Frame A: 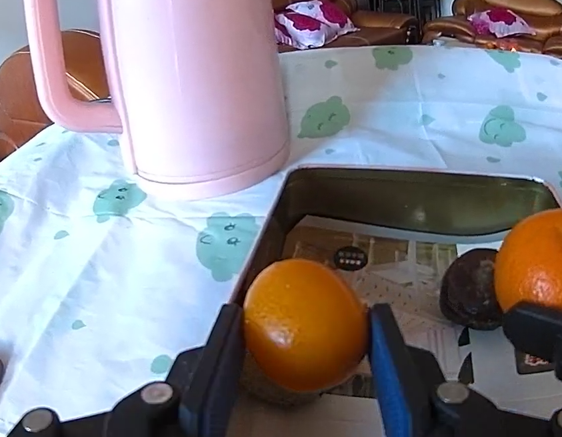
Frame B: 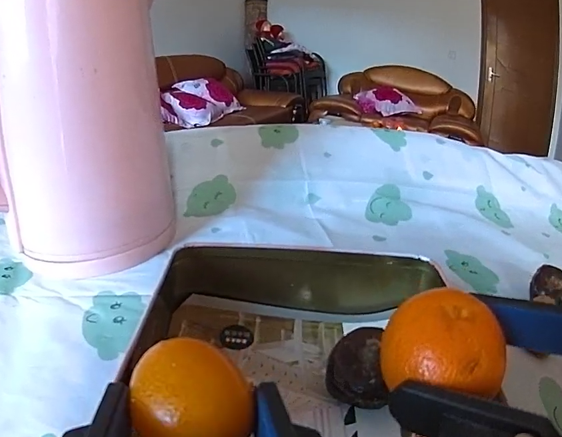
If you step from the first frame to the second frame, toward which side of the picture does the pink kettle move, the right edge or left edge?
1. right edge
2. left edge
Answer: 2
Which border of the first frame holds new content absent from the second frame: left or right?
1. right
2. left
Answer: 2
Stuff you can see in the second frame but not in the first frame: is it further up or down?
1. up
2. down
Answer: 1
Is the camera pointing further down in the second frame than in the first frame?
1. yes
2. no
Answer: 2
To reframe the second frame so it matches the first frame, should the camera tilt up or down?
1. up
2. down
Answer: 2
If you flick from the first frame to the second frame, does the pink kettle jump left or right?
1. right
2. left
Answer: 2
